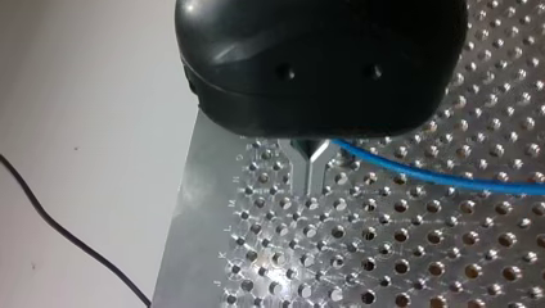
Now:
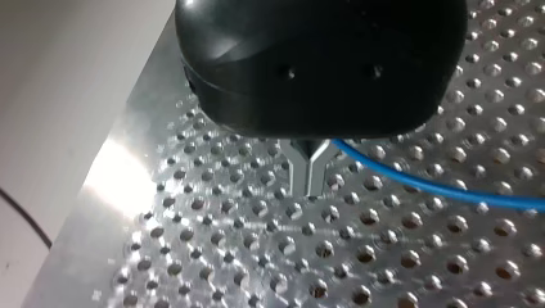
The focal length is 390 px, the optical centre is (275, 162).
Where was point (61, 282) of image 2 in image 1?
out of view
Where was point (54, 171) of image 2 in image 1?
[134, 226]
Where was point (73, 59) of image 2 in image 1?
[122, 108]
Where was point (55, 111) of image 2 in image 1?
[119, 164]
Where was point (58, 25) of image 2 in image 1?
[95, 67]
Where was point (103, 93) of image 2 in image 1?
[162, 145]
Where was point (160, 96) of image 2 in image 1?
[219, 149]
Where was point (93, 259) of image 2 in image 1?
out of view
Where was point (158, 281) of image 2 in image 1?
out of view
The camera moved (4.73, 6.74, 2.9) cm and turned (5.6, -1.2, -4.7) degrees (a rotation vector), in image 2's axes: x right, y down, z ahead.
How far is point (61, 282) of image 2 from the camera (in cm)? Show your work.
Match in image 1: out of view, so can't triangulate
Depth ≈ 22.9 cm
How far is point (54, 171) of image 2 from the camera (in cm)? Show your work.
Match in image 1: (134, 226)
Lens distortion: small
With the camera's turn undone = (134, 226) rotated by (-5.6, 1.2, 4.7) degrees = (134, 254)
Parallax in y = 254 − 171 = 83 px
Pixels from centre = 254 − 162 = 92 px
Depth = (focal length × move down − pixels from centre × move ahead) ÷ parallax = (390 × 6.74 − 92 × 2.9) ÷ 83 = (2628.6 − 266.8) ÷ 83 = 2361.8 ÷ 83 = 28.5 cm
